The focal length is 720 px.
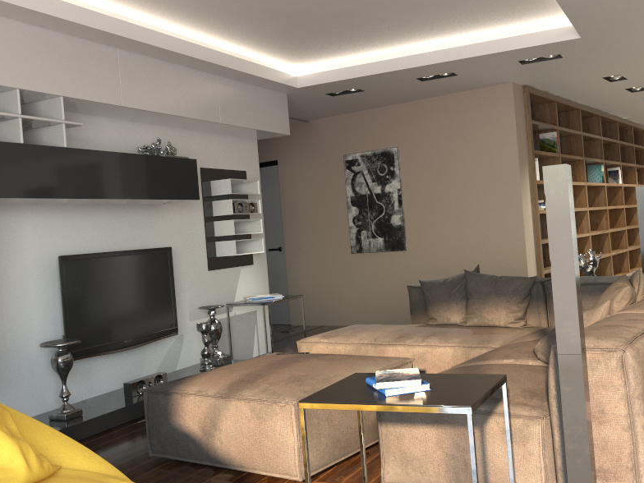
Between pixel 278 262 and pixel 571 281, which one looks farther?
pixel 278 262

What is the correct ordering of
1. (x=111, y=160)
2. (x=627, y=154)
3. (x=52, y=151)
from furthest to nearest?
1. (x=627, y=154)
2. (x=111, y=160)
3. (x=52, y=151)

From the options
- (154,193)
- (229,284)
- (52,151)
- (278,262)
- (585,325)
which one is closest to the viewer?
(585,325)

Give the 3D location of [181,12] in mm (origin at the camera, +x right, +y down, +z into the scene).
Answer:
(-947, -1555, 4946)

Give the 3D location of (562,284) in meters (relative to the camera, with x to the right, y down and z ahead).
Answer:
(0.73, 0.13, 2.17)

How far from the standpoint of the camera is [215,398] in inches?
139

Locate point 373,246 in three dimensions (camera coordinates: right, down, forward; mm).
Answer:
(594, 61, 8307)

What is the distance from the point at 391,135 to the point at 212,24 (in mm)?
3285

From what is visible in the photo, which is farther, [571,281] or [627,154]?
[627,154]

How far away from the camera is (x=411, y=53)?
20.9 ft

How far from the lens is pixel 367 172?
8297 mm

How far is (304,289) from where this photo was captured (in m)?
8.99

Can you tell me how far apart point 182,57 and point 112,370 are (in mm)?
2345

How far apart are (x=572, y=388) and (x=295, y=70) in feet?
17.2

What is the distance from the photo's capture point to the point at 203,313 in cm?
629

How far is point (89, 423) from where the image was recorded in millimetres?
4477

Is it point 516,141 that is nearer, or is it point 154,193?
point 154,193

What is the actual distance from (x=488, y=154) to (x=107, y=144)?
3870 millimetres

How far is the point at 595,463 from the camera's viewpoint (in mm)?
2477

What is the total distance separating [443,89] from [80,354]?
4.40m

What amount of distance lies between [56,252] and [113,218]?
0.59 m

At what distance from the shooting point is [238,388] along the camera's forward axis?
11.7 feet

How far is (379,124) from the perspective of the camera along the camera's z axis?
8.20m
